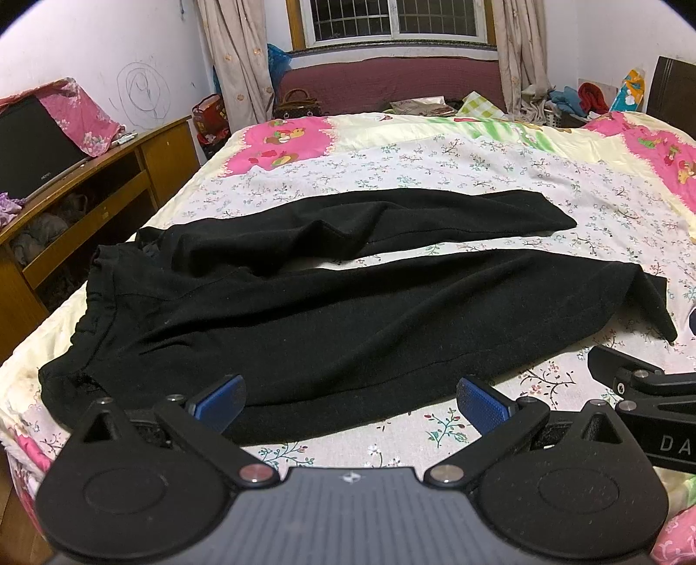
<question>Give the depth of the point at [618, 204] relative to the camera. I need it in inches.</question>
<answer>Around 18.5 in.</answer>
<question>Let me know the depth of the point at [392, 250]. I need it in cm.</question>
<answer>38.5 cm, roughly.</answer>
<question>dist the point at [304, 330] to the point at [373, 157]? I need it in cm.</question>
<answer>51.7 cm</answer>
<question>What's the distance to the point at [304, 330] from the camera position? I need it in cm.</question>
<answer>Roughly 30.0 cm.</answer>
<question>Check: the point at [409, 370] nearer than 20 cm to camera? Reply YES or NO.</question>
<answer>NO</answer>
